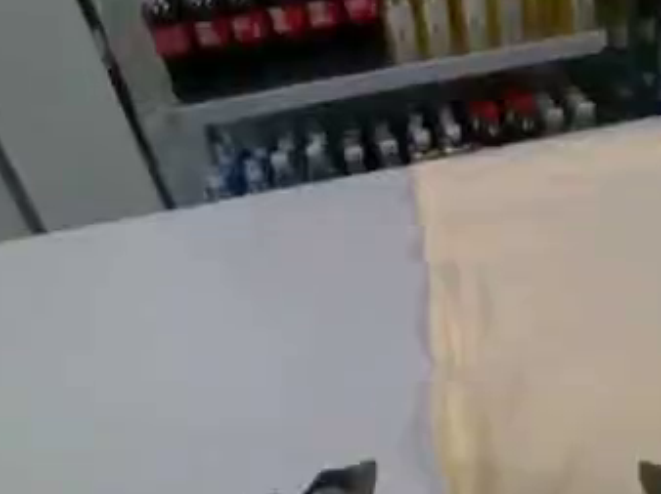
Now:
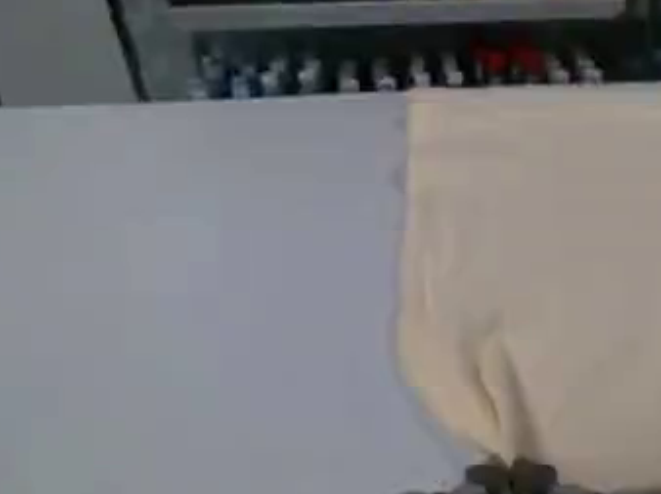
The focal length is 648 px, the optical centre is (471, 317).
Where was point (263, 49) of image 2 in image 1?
[270, 129]
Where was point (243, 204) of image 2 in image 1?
[273, 299]
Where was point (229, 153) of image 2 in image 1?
[255, 251]
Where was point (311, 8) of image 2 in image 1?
[311, 88]
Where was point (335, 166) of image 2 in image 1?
[351, 251]
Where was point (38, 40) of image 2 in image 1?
[63, 150]
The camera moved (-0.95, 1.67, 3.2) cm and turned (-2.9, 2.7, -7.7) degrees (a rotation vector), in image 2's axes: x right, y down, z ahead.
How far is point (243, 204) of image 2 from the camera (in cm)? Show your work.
In image 1: (273, 299)
Lens distortion: small
Corrected for the turn = (273, 299) rotated by (2.9, -2.7, 7.7) degrees = (245, 237)
Disparity in y = 237 − 204 = 33 px
Pixels from centre = 237 − 317 = -80 px
Depth = (focal length × move down − pixels from centre × move ahead) ÷ disparity = (648 × 1.67 − (-80) × 3.2) ÷ 33 = (1082.16 − (-256)) ÷ 33 = 1338.16 ÷ 33 = 40.6 cm
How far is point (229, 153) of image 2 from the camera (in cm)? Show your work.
In image 1: (255, 251)
Lens distortion: small
Corrected for the turn = (255, 251) rotated by (2.9, -2.7, 7.7) degrees = (232, 185)
Disparity in y = 185 − 153 = 32 px
Pixels from centre = 185 − 317 = -132 px
Depth = (focal length × move down − pixels from centre × move ahead) ÷ disparity = (648 × 1.67 − (-132) × 3.2) ÷ 32 = (1082.16 − (-422.4)) ÷ 32 = 1504.56 ÷ 32 = 47.0 cm
